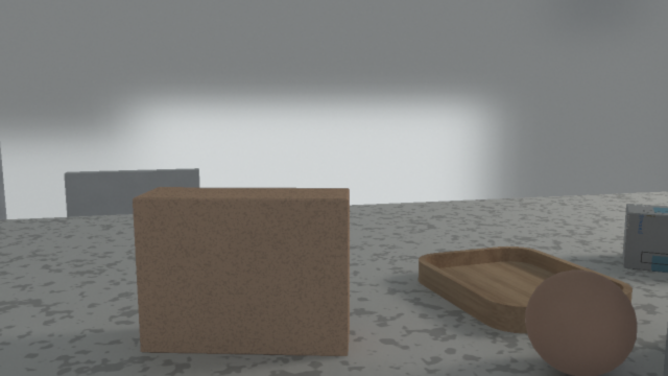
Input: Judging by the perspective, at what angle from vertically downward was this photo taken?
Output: About 81 degrees.
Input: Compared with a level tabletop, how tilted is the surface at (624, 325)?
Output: About 75 degrees.
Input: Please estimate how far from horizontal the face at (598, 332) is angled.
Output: About 78 degrees.
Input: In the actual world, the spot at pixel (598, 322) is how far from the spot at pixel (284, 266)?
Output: About 134 millimeters.
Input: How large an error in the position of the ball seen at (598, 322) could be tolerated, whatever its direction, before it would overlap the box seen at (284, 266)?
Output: About 79 millimeters.
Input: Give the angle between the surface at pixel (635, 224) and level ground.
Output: About 90 degrees.
